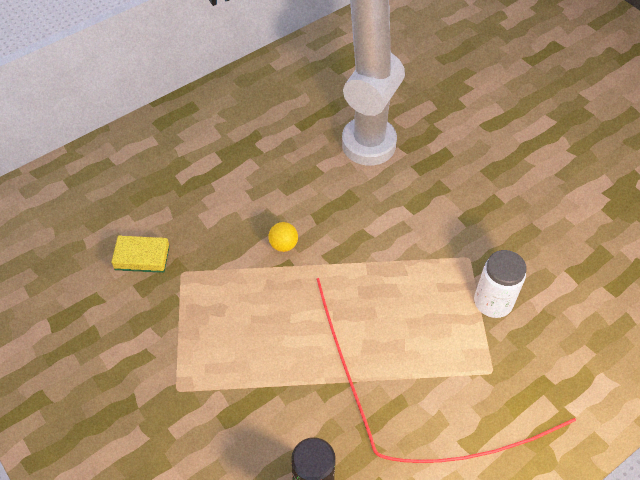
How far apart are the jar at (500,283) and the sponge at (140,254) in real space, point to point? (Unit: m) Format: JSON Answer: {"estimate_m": 0.66}
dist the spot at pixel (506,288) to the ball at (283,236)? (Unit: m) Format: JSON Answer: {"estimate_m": 0.42}
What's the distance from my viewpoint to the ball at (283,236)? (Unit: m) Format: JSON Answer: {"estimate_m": 1.47}
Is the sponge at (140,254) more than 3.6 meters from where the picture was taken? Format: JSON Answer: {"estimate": false}
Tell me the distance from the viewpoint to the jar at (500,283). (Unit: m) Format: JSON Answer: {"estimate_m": 1.34}
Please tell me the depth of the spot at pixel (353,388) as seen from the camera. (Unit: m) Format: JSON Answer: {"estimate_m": 1.35}
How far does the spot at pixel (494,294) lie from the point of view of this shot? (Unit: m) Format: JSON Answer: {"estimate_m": 1.37}
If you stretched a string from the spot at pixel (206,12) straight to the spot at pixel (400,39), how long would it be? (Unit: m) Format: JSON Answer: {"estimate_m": 0.48}
